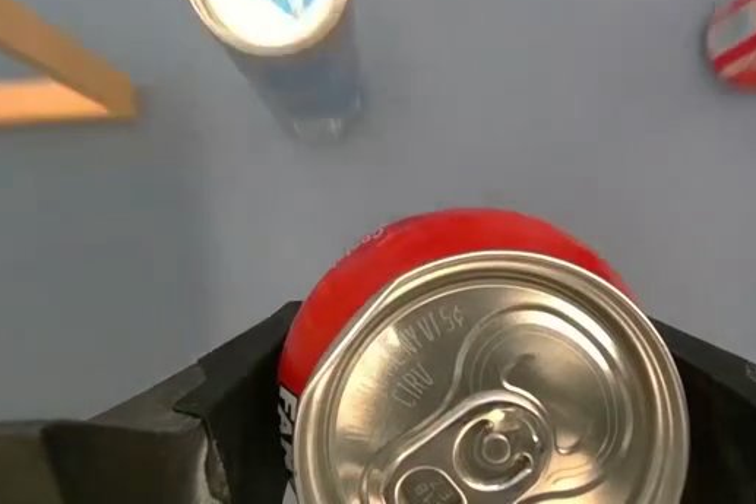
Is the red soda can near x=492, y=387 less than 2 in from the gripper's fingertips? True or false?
True.
